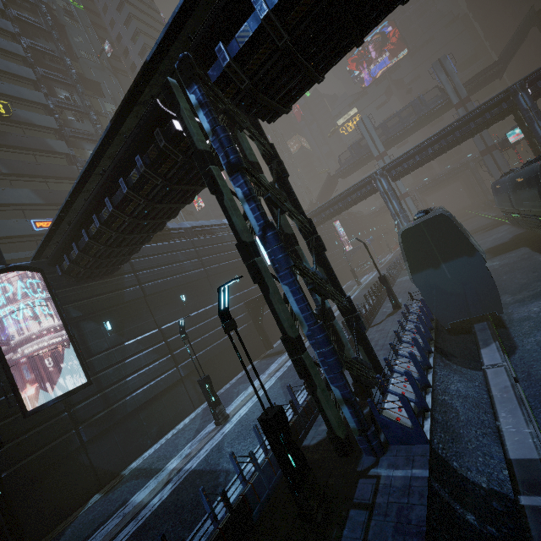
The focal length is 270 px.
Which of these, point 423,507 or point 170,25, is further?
point 170,25

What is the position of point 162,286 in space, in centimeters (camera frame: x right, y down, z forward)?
(-780, 119, 1958)

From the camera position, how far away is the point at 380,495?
5898 millimetres

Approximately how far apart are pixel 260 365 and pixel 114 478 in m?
10.8

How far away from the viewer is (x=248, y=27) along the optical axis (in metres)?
6.44

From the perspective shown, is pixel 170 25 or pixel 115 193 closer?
pixel 170 25

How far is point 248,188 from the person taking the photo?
738 centimetres

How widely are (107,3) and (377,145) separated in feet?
177

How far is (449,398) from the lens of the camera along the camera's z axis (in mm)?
8555

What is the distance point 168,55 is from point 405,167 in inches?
1192

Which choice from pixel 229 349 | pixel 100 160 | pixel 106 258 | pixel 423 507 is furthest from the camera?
pixel 229 349

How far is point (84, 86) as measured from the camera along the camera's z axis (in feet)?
129

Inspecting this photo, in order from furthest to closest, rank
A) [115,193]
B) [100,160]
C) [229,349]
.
[229,349]
[115,193]
[100,160]

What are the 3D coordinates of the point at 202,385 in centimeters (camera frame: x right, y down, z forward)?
(-345, 585, 1371)

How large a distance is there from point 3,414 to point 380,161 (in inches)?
2346

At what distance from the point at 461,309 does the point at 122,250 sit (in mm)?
16361

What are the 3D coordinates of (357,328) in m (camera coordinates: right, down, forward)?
(2.88, 1.92, 8.98)

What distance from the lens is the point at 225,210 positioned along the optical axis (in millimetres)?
7898

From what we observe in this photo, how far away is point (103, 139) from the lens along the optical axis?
9.18m

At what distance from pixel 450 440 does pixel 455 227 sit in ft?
26.9

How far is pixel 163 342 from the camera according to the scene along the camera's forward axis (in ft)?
59.0

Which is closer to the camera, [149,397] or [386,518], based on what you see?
[386,518]

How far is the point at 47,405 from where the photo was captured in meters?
11.8
